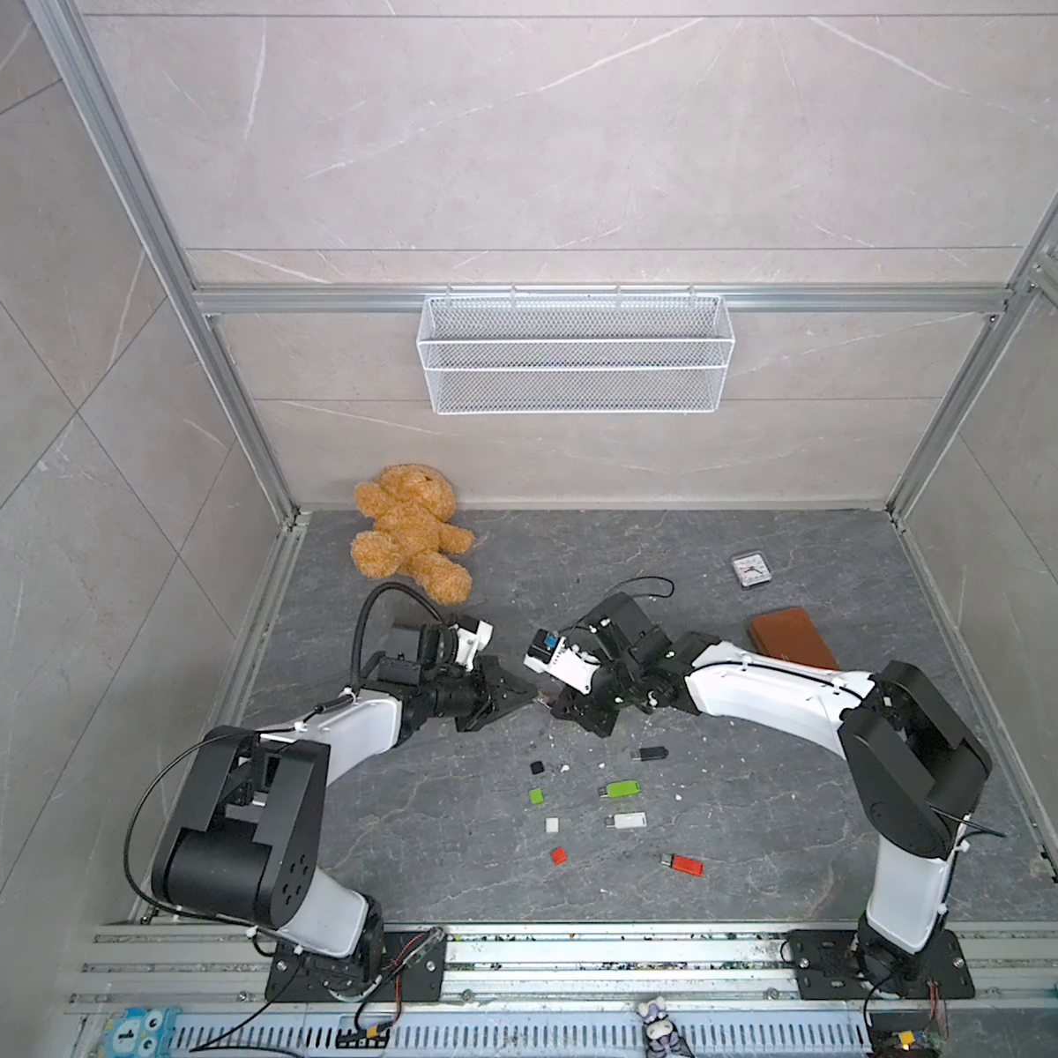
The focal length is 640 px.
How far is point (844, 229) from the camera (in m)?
0.876
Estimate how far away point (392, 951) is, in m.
0.753
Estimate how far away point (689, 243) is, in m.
0.888
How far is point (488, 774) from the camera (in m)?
0.905
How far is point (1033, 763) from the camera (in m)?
0.933
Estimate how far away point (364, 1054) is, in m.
0.718
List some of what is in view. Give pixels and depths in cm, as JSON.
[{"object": "small square pink-white packet", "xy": [753, 569], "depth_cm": 111.2}, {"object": "small purple toy figure", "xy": [662, 1039], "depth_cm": 68.1}, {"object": "red usb drive", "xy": [677, 862], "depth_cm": 82.6}, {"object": "white wire mesh basket", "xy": [470, 365], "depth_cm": 95.3}, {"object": "blue cartoon alarm clock", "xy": [133, 1031], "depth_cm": 69.6}, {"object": "brown teddy bear", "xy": [410, 507], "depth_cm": 111.3}]
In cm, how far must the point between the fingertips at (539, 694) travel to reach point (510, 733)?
10.1
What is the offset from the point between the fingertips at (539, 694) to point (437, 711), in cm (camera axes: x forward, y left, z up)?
-7.8, 12.3, -0.6
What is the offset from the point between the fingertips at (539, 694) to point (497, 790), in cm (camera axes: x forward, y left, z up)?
1.0, 5.8, -13.5
